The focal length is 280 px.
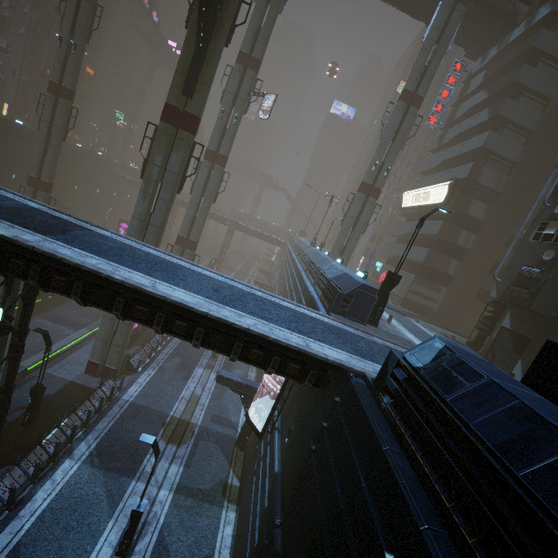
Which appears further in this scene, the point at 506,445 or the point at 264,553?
the point at 264,553

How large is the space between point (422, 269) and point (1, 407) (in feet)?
113

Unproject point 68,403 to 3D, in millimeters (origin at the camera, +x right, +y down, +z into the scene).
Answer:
(-13183, 7779, 17469)

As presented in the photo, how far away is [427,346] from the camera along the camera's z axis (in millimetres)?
6906

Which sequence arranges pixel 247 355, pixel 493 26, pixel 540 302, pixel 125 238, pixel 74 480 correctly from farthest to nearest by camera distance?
pixel 493 26 > pixel 540 302 > pixel 74 480 > pixel 125 238 > pixel 247 355

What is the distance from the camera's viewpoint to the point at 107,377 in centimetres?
2022

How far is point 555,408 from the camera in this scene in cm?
491

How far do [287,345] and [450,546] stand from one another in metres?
5.10

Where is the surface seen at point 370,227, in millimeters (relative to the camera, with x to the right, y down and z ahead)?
(18679, -10535, 56656)

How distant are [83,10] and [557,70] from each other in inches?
1706

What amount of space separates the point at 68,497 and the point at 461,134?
146 feet

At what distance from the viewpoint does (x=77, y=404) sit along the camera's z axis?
17641mm

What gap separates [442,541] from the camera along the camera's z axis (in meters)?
4.04

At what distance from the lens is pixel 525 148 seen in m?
26.6

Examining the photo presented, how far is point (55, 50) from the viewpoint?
137 feet

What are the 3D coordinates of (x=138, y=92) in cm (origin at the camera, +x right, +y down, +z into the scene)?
(-3209, -4243, 6359)

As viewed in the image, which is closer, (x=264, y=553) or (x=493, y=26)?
(x=264, y=553)

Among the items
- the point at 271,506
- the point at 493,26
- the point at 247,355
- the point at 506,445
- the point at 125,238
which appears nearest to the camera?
the point at 506,445

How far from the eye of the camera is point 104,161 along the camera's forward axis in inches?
2175

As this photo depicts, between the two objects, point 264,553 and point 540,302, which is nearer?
point 264,553

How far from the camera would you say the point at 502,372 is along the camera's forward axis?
6094mm

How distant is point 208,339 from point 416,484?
6.58 m

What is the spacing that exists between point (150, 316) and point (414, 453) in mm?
8008
